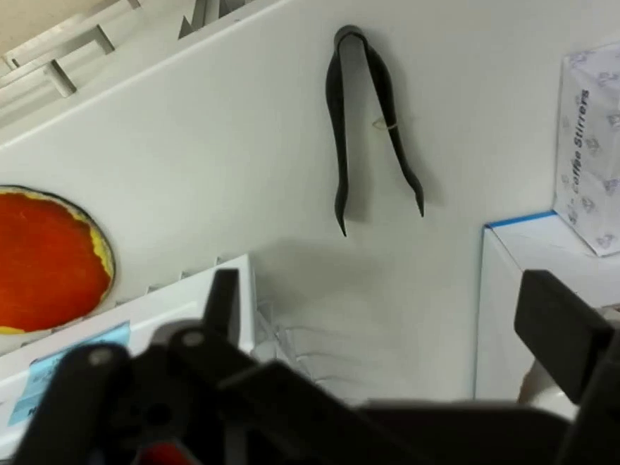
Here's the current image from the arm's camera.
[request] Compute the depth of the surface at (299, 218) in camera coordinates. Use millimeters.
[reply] 448 mm
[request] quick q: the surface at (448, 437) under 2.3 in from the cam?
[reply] no
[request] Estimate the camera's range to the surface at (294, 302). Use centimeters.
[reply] 51 cm
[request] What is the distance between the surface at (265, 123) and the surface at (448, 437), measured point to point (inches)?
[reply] 13 in
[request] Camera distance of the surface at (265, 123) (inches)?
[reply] 15 in
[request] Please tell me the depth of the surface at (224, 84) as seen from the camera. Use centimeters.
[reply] 36 cm
